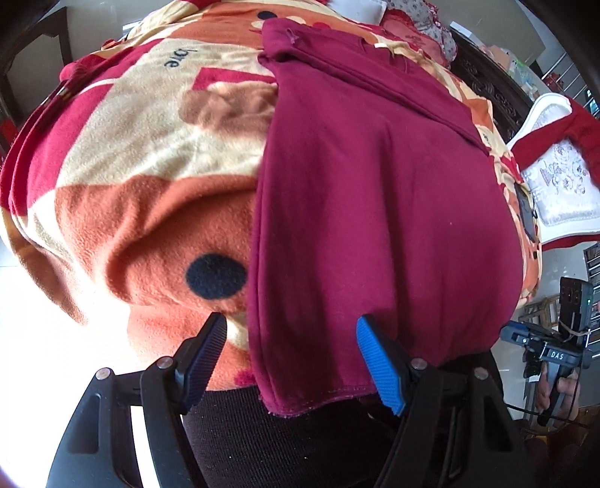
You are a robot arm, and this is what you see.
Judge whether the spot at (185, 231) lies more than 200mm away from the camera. no
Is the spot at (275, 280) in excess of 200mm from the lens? no
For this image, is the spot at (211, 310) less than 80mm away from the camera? no
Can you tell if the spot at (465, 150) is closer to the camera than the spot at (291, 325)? no
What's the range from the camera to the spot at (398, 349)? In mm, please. 81
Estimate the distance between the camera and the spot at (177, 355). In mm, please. 76
